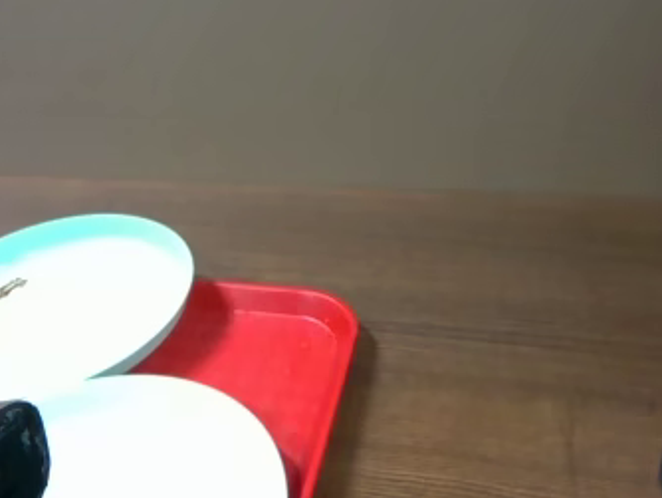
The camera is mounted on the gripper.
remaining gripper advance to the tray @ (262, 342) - 26.6 centimetres.
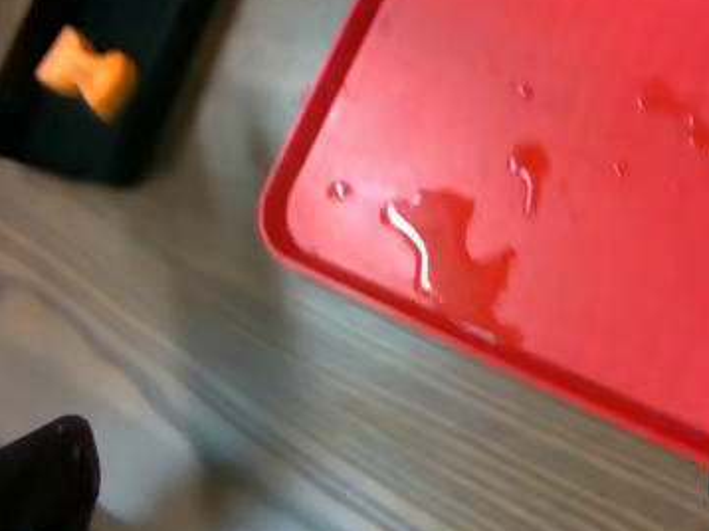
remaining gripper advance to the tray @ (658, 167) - 28.6 centimetres.
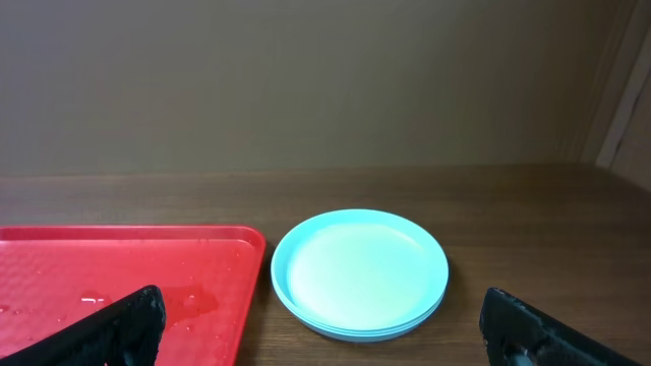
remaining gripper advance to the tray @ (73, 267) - 23.5 centimetres.
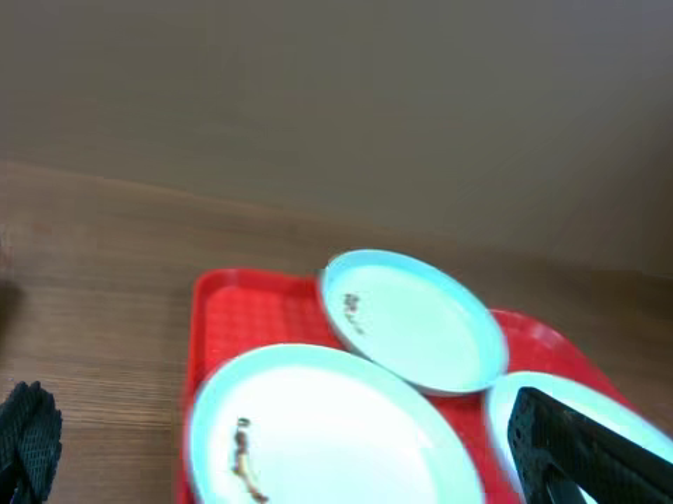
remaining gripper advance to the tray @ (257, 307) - 28.8 centimetres.
